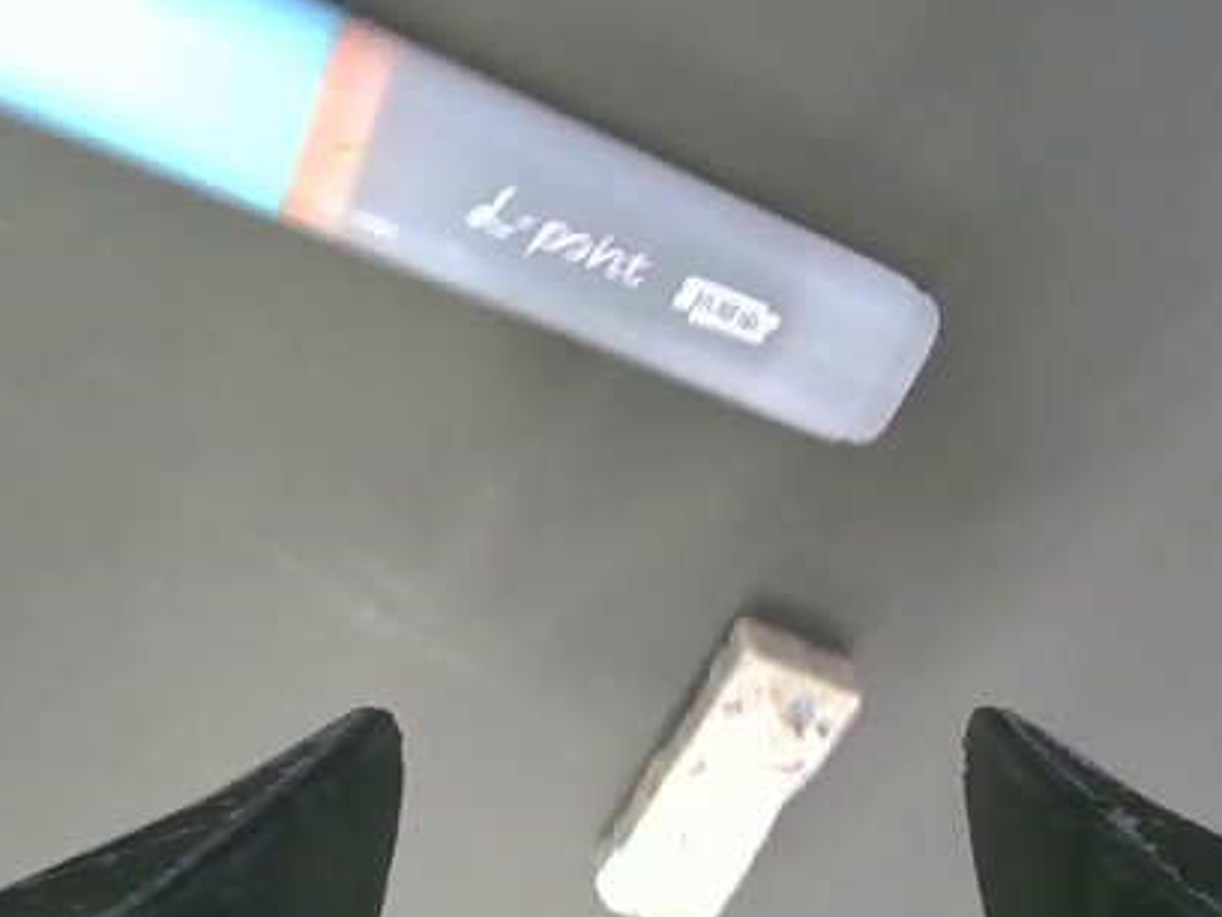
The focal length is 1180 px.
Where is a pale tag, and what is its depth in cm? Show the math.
Location: (732, 771)
Opposite edges: (662, 745), (777, 815)
Apparent size = sqrt((777 - 662)^2 + (815 - 745)^2) = 135 px
True size ≈ 2.1 cm
Depth = focal length * true size / apparent size = 1180 * 2.1 / 135 = 18.4 cm
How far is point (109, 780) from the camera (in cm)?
18.8
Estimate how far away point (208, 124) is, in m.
0.126
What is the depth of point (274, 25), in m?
0.123
